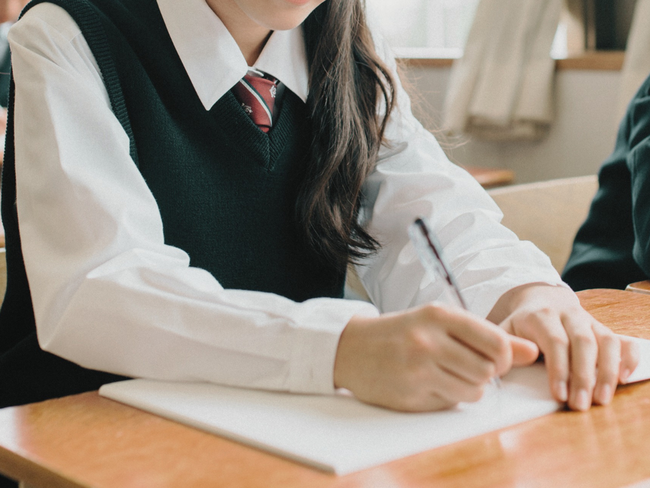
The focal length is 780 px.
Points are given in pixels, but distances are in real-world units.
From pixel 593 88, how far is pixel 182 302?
8.07 feet

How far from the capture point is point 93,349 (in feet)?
2.24

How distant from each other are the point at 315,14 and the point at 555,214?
2.29 ft

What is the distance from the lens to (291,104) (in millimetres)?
1062

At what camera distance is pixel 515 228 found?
4.66 ft

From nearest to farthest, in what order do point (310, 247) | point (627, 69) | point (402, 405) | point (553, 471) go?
point (553, 471), point (402, 405), point (310, 247), point (627, 69)

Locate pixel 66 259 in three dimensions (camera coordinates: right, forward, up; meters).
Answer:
(-0.23, 0.70, -0.01)

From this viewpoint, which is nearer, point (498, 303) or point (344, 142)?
point (498, 303)

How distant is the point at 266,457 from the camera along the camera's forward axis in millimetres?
506

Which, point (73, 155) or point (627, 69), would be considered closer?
point (73, 155)

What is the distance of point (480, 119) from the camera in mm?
3084

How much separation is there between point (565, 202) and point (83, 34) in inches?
41.4

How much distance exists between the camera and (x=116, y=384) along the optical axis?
657 millimetres

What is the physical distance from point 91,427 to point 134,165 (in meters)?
0.30

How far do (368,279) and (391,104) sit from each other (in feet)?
0.83

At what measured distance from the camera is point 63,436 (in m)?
0.56

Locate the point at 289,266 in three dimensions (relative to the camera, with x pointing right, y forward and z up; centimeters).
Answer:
(-5, 108, -3)

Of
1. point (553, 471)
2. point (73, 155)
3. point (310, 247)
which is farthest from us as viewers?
point (310, 247)

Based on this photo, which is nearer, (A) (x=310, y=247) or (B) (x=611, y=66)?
(A) (x=310, y=247)

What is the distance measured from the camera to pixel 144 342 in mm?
660

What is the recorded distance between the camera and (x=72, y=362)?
2.91 ft

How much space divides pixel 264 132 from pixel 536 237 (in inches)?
27.5

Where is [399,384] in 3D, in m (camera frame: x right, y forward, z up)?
(0.06, 0.58, -0.11)
